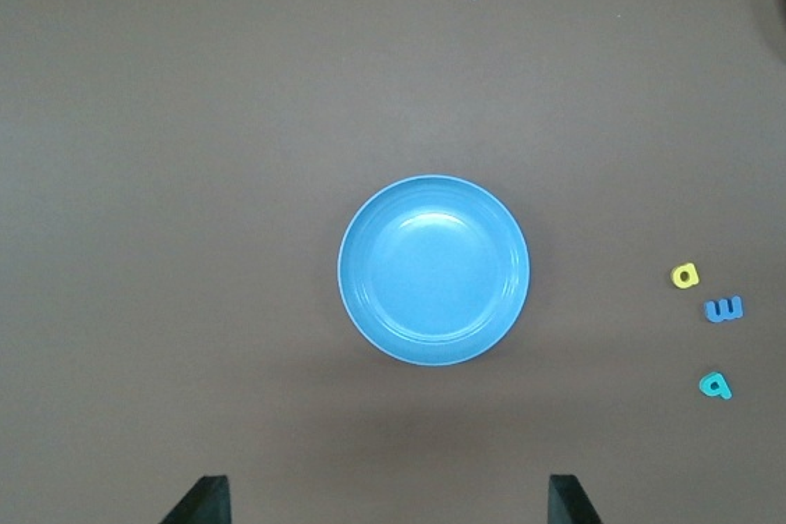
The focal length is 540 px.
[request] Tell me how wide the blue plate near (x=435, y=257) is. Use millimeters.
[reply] Something like 195mm.
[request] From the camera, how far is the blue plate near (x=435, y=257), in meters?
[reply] That's 0.574m.
